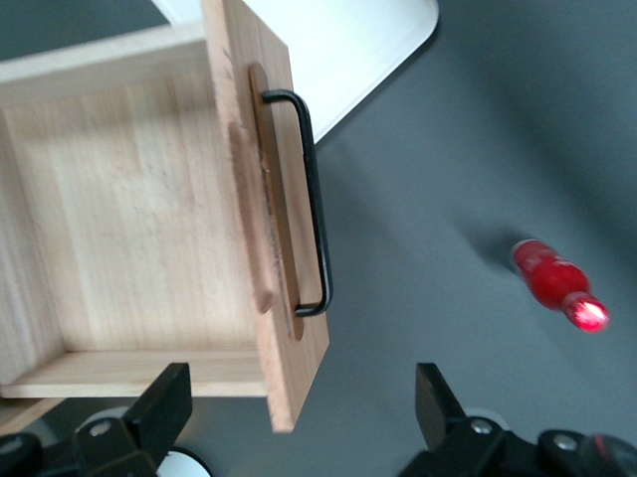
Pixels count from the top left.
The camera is 52.9 centimeters above the work surface.
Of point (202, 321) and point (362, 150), point (362, 150) is lower.
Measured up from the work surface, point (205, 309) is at 20.7 centimeters.
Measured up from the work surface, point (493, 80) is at 0.0 centimeters.
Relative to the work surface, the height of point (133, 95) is 20.6 centimeters.
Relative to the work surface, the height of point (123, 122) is 20.7 centimeters.
